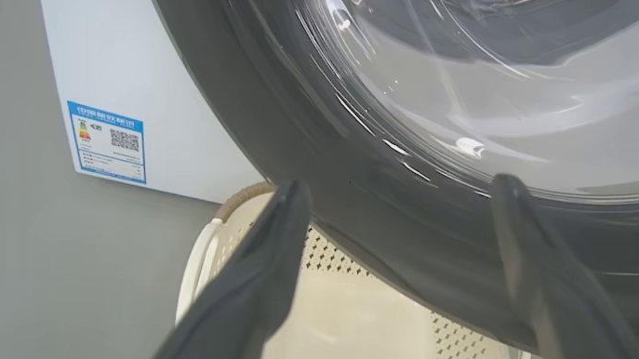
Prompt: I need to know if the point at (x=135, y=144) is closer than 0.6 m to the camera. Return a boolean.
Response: True

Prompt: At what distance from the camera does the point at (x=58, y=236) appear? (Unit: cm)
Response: 51 cm

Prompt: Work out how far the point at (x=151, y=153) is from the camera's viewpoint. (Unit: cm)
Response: 48 cm

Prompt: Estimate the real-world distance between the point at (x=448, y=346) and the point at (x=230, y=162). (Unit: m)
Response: 0.31 m

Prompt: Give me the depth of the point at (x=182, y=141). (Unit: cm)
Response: 46 cm

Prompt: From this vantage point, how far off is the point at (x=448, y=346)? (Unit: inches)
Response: 20 in

